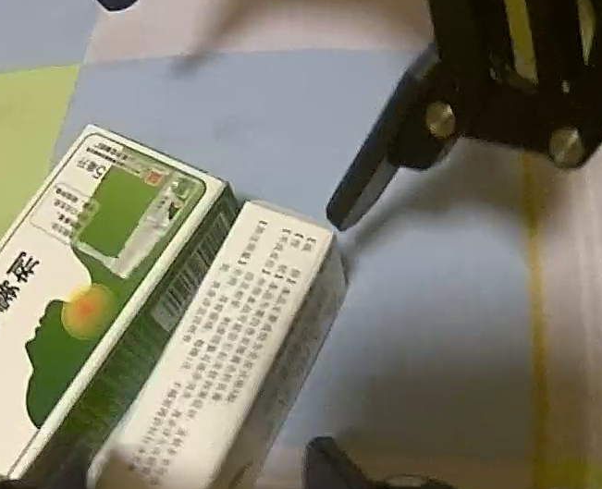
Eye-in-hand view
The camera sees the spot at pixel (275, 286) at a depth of 16 cm.
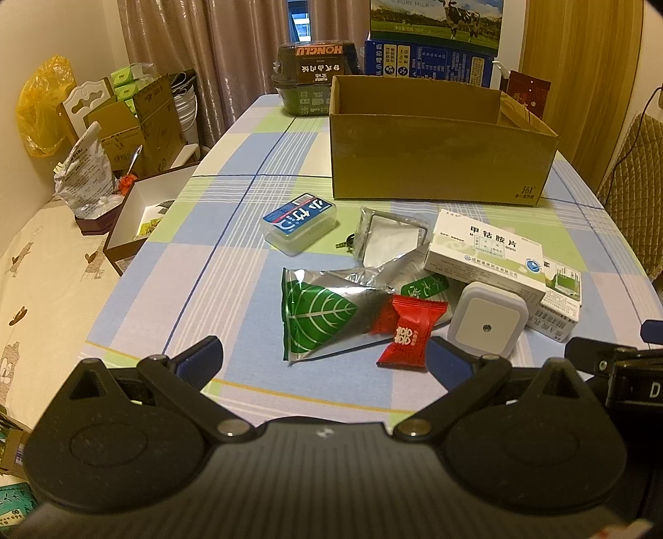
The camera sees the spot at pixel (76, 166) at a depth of 80 cm.
